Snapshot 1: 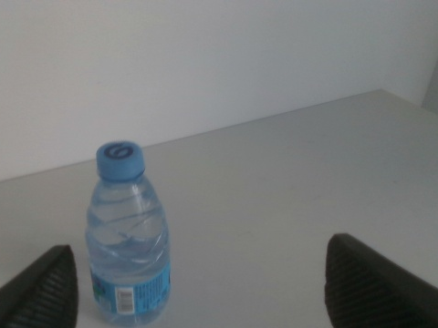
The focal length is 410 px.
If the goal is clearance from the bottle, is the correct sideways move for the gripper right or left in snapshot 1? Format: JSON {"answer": "right"}
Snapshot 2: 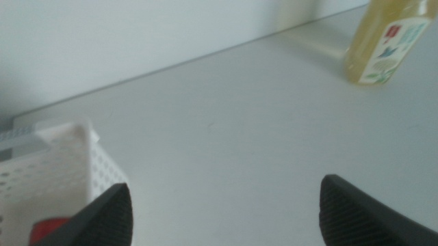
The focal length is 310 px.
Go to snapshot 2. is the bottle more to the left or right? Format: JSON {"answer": "right"}
